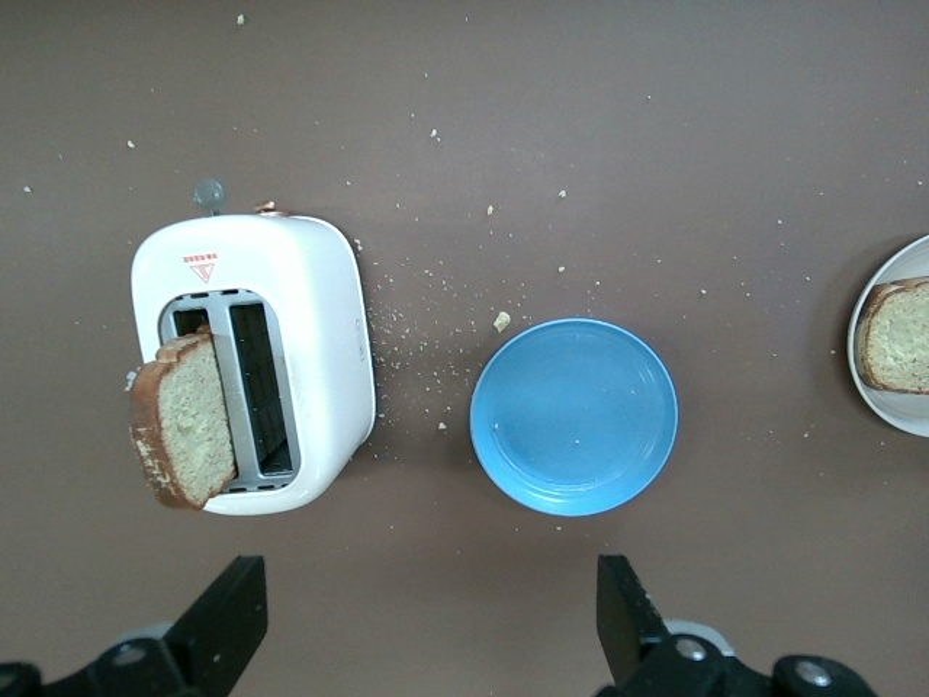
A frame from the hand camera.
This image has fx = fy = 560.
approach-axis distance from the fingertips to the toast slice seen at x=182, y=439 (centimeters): 19
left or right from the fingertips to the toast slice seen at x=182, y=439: left
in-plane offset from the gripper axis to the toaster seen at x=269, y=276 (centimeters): left: 13 and up: 10
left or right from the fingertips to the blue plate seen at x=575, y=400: right
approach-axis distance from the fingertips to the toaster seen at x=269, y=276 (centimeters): 23
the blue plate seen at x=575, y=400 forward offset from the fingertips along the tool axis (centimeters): 39
